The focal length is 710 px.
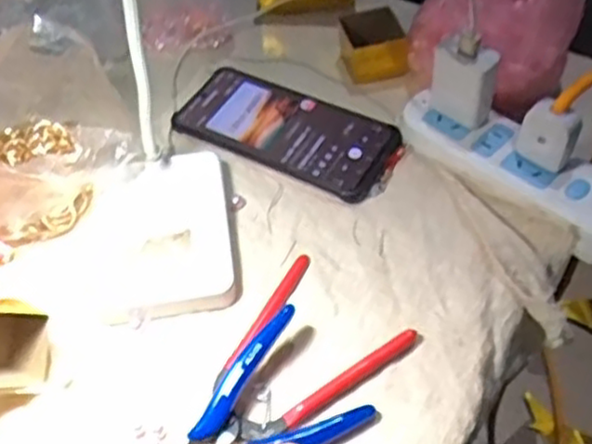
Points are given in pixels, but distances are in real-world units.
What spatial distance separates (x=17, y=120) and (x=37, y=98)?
0.03m

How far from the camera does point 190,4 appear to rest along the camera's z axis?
585 mm

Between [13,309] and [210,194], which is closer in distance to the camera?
[13,309]

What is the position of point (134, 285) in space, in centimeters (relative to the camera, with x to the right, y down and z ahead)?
(-10.2, 4.0, 44.7)

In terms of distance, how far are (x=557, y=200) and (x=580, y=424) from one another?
590 millimetres

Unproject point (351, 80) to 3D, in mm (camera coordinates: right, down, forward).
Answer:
(45, -114, 573)

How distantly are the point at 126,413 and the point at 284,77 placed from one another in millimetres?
289

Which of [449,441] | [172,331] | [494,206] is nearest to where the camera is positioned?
[449,441]

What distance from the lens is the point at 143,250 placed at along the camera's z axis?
1.493 ft

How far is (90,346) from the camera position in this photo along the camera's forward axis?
431 millimetres

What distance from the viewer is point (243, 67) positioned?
575mm

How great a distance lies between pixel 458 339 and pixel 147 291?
0.633 feet

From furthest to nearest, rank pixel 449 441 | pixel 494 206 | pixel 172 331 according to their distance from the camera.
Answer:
1. pixel 494 206
2. pixel 172 331
3. pixel 449 441

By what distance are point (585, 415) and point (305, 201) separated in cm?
63.5

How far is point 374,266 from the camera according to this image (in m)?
0.46

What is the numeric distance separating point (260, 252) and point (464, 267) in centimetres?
13.3

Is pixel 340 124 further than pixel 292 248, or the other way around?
pixel 340 124

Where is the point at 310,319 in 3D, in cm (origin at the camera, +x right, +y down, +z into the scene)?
(0.9, 6.0, 44.0)

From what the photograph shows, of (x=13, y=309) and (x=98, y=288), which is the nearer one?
(x=13, y=309)

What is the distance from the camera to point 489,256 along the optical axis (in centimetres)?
45.7

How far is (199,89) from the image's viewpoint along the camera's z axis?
56.7 centimetres

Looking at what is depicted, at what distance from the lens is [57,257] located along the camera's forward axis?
1.544 ft

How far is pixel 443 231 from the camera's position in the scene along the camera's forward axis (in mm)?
474
